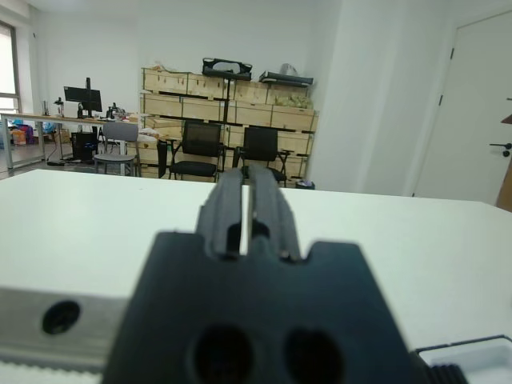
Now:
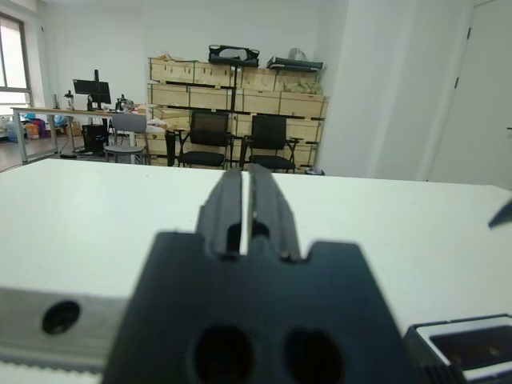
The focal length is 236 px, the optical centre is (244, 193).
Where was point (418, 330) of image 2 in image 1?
[420, 354]
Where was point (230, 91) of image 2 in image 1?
[222, 103]
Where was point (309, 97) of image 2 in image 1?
[299, 111]
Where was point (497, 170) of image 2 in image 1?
[480, 185]
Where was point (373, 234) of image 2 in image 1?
[369, 252]
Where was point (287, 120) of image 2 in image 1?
[278, 132]
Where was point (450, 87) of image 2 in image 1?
[434, 104]
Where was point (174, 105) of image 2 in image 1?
[166, 115]
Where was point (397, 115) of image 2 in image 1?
[384, 130]
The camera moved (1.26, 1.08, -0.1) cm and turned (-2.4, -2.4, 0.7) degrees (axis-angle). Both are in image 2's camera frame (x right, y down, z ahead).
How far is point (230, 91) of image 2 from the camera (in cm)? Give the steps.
Same point in image 1: (222, 103)
Lens distortion: small
Without the rotation = (222, 103) rotated by (2.4, 2.4, -0.7) degrees = (230, 92)
Parallax in y = 92 - 91 = 1 px, too small to triangulate
Depth by eye ~ 271.9 cm
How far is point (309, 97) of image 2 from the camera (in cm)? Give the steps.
Same point in image 1: (299, 111)
Lens distortion: small
Without the rotation = (299, 111) rotated by (2.4, 2.4, -0.7) degrees = (309, 98)
Parallax in y = 98 - 97 = 1 px, too small to triangulate
Depth by eye ~ 258.2 cm
